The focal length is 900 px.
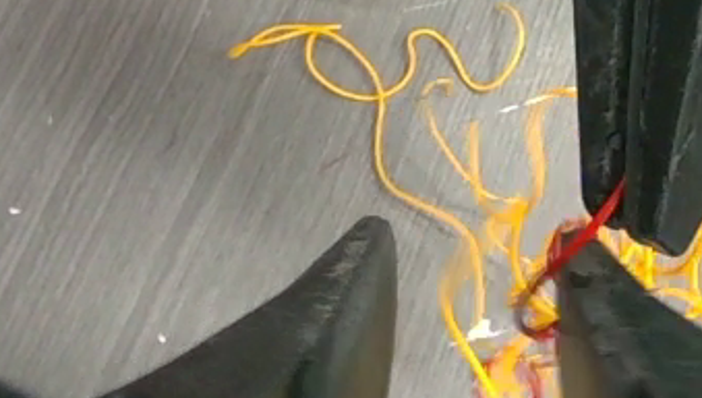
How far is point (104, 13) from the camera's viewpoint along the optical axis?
1.232 feet

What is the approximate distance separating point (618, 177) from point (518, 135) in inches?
11.02

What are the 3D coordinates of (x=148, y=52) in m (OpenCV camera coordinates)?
(-0.081, -0.060, 0.376)

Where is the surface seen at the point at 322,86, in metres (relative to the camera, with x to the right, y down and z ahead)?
(-0.011, -0.048, 0.385)

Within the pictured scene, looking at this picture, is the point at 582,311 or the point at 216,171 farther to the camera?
the point at 216,171

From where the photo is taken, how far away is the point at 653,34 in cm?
10.6

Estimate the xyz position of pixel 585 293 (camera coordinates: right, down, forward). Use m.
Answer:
(0.029, 0.012, 0.108)

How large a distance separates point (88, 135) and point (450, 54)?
0.504 feet

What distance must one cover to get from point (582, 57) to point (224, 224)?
0.270 metres

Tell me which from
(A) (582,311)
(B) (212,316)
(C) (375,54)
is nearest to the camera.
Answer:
(A) (582,311)

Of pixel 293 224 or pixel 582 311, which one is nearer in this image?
pixel 582 311

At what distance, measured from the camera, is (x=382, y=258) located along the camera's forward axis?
135mm

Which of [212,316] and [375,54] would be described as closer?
[212,316]

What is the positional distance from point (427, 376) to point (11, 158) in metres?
0.183

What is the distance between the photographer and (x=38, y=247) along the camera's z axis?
360mm

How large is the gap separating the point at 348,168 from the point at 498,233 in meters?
0.070

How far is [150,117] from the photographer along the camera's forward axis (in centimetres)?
37.3

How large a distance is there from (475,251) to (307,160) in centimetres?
8.1

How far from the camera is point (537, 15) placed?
405mm

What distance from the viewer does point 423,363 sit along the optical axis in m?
0.375

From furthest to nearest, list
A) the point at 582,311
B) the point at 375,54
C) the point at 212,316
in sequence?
the point at 375,54
the point at 212,316
the point at 582,311

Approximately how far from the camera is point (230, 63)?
38.1 cm

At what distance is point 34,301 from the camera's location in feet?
1.171
